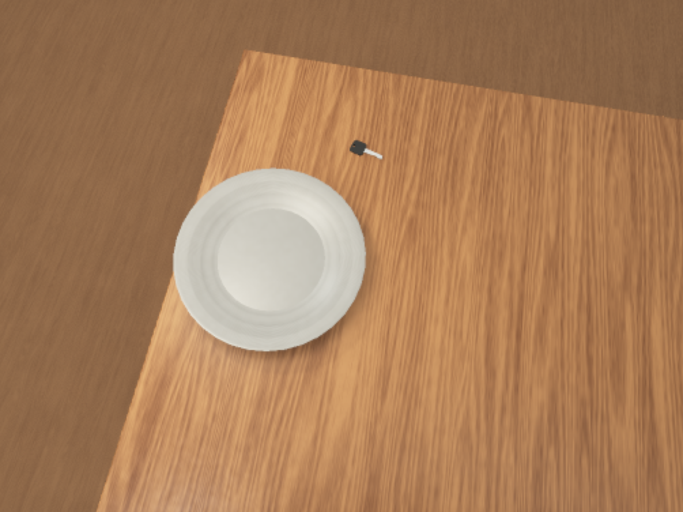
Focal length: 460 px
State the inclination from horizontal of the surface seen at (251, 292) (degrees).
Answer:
0 deg.
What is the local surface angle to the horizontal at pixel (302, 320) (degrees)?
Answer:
22 deg.
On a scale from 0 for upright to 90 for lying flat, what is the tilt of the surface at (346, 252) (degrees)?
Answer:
67 deg.
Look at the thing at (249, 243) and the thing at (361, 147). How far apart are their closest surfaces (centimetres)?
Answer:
8 centimeters.
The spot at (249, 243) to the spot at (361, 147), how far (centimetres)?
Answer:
23 centimeters.
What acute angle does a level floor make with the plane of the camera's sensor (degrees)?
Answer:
19 deg.
